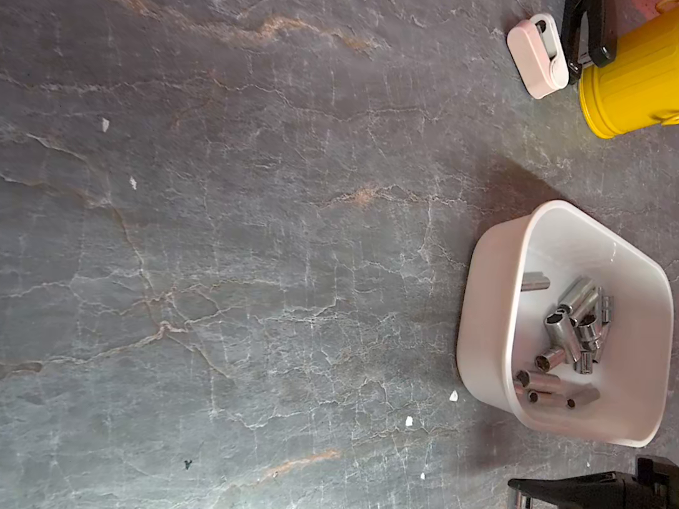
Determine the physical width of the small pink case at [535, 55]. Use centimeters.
4.4 cm
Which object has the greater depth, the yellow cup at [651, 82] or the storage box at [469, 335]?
the yellow cup
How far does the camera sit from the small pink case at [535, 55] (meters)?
0.375 m
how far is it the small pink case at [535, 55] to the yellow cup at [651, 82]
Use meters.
0.122 m
